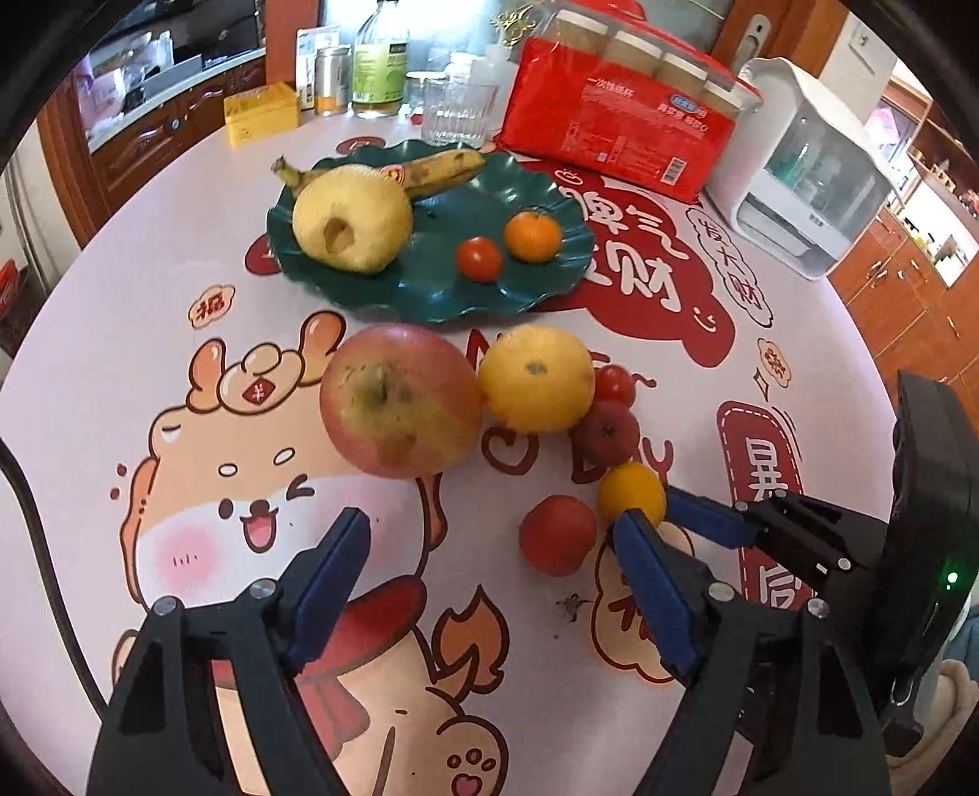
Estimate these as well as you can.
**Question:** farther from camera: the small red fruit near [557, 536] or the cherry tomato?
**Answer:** the cherry tomato

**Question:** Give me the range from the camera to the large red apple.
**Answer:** 0.128 metres

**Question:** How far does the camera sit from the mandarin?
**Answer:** 0.229 metres

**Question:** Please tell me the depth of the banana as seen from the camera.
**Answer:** 0.233 metres

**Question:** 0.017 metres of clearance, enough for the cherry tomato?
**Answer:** no

